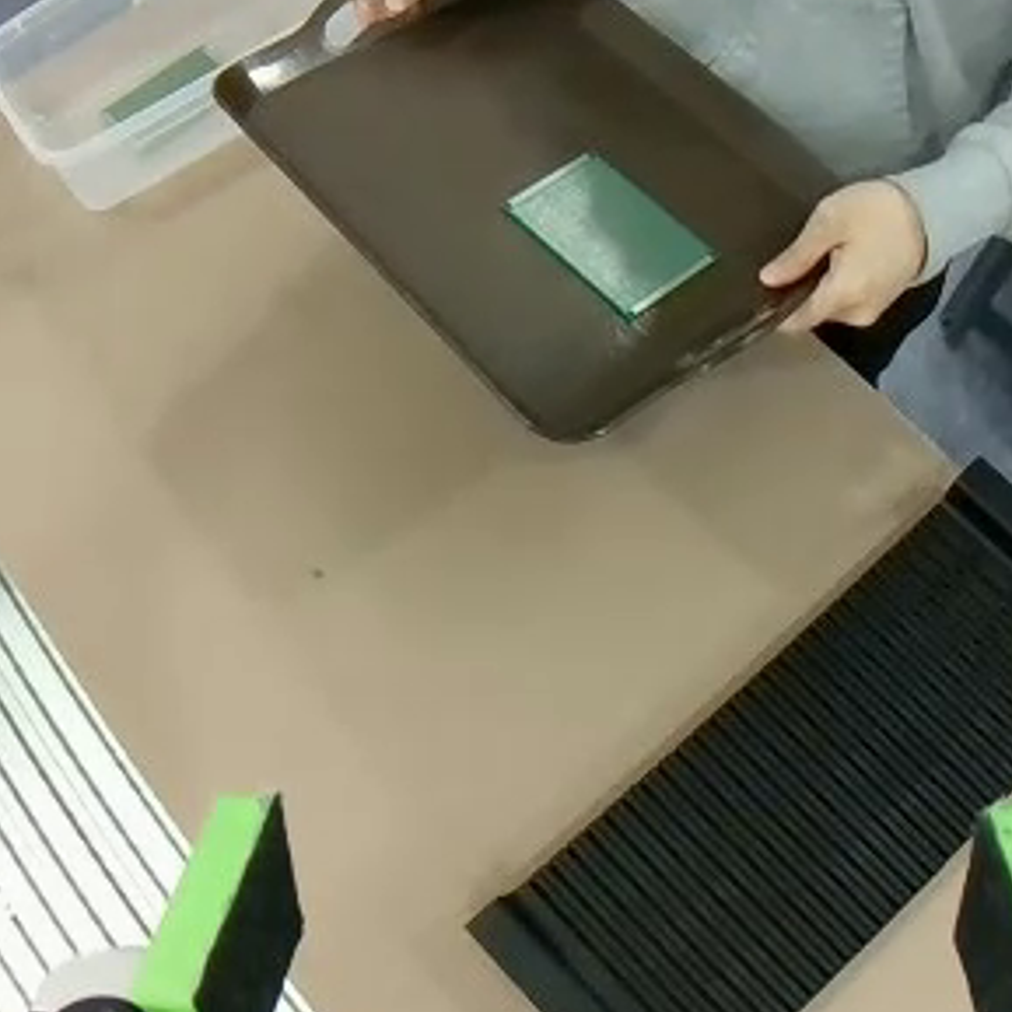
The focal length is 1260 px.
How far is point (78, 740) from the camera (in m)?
0.95
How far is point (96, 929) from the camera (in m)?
0.89
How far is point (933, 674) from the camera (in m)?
0.82
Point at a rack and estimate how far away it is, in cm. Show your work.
Location: (821, 803)
Opposite edges: (734, 697), (916, 890)
Size in pixels = √((916 − 734)² + (890 − 697)²) = 265 px
Physical size ≈ 17.5 cm
Depth = focal length × physical size ÷ size in pixels = 1260 × 17.5 ÷ 265 = 83.2 cm
